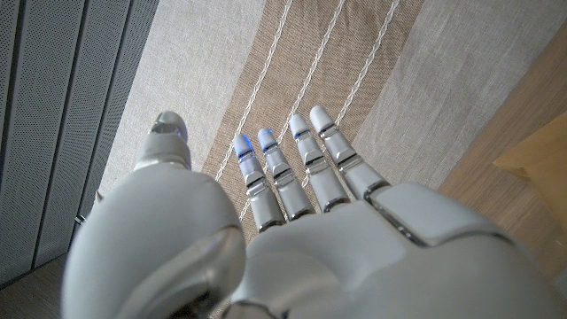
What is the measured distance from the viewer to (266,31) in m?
0.47

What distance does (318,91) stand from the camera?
18.55 inches

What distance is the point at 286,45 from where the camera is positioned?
18.41 inches

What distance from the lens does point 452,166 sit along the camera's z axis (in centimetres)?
44.8

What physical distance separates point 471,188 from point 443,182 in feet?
0.26

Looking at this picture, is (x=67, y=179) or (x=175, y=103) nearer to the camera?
(x=175, y=103)

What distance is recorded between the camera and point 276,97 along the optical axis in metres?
0.49

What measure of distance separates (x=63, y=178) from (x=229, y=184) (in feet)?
4.49

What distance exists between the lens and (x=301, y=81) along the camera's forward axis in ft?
1.56

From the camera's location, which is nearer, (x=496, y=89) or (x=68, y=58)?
(x=496, y=89)

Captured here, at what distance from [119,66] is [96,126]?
37.3 centimetres

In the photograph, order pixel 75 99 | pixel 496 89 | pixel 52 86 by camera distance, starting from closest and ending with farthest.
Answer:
pixel 496 89
pixel 52 86
pixel 75 99

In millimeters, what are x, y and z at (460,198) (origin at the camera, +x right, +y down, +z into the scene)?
(358, 62, 390)

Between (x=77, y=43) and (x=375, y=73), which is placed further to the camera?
(x=77, y=43)

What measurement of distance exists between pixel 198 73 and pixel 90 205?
1.64 m

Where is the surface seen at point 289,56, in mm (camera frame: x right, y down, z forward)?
(24, -236, 470)

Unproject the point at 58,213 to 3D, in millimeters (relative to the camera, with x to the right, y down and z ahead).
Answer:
(-1458, 302, 1300)

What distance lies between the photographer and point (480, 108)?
0.42 m

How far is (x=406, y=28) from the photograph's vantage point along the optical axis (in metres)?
0.42

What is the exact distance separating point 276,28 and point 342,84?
19.6 centimetres

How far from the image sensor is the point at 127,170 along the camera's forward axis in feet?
1.98

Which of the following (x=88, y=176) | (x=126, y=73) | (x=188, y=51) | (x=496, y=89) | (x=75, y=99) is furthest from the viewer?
(x=88, y=176)

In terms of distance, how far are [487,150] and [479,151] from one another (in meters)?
0.01
